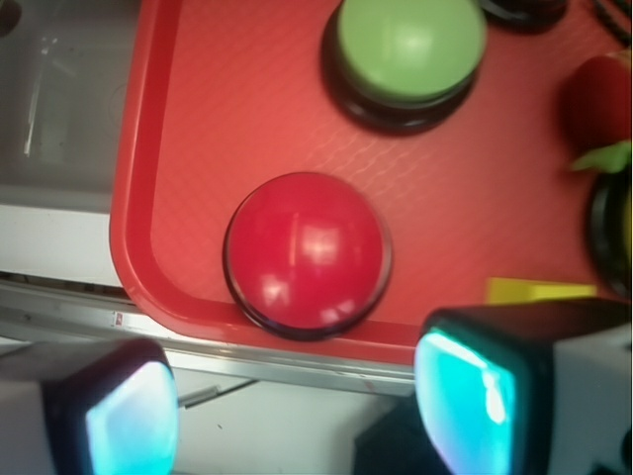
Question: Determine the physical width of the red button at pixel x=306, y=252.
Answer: 7.4 centimeters

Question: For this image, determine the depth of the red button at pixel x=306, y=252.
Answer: 14.1 centimeters

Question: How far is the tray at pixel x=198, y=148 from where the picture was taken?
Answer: 18.2 centimeters

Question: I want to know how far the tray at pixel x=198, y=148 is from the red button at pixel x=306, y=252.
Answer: 9.2 centimeters

